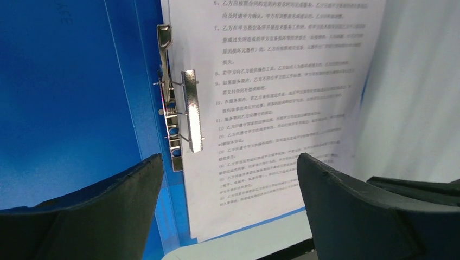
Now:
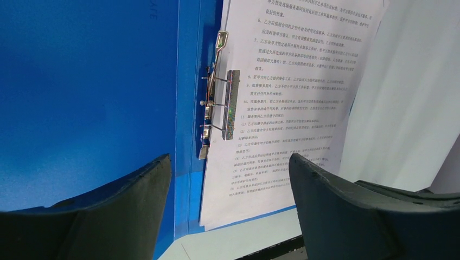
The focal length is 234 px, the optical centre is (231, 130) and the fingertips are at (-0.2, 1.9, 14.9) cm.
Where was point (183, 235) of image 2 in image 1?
[174, 249]
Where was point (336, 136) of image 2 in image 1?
[345, 127]
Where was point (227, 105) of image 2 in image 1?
[187, 113]
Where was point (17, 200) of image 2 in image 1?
out of view
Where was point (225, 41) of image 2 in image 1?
[171, 36]
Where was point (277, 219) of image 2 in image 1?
[283, 223]
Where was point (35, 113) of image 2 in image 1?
out of view
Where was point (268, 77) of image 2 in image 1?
[243, 70]
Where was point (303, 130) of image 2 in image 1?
[301, 126]
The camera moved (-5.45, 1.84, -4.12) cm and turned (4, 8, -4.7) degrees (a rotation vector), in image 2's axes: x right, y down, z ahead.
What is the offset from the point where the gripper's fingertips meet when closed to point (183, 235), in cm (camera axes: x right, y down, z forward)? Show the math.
Match in image 1: (174, 249)
Lens distortion: small
Without the rotation = (174, 249) rotated by (-4, -8, 4.7) degrees = (123, 270)
Disparity in x = 123 - 183 = -60 px
Pixels from centre = 123 - 231 = -108 px
Depth = (focal length · move right - pixels from centre · move ahead) / disparity = (234 · (-5.45) - (-108) · (-4.12)) / (-60) = (-1275.3 - 444.96) / (-60) = -1720.26 / (-60) = 28.7 cm
Right of the camera ≈ -6.0 cm
Down from the camera ≈ 13.1 cm
From the fingertips = (right, down, depth) - fingertips = (-6.0, 13.1, 28.7) - (-0.2, 1.9, 14.9) = (-5.8, 11.2, 13.8) cm
Between the fingers? no
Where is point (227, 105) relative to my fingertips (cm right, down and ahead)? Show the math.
Match in image 1: (187, 113)
Lens distortion: small
Without the rotation = (187, 113) rotated by (-4, -8, 4.7) degrees = (153, 124)
Disparity in x = 153 - 227 = -74 px
Pixels from centre = 153 - 231 = -78 px
Depth = (focal length · move right - pixels from centre · move ahead) / disparity = (234 · (-5.45) - (-78) · (-4.12)) / (-74) = (-1275.3 - 321.36) / (-74) = -1596.66 / (-74) = 21.6 cm
Right of the camera = (x - centre x) · depth / focal length = (227 - 231) · 21.6 / 234 = -0.4 cm
Down from the camera = (y - centre y) · depth / focal length = (105 - 130) · 21.6 / 234 = -2.3 cm
From the fingertips = (right, down, depth) - fingertips = (-0.4, -2.3, 21.6) - (-0.2, 1.9, 14.9) = (-0.2, -4.2, 6.7) cm
Between the fingers? no
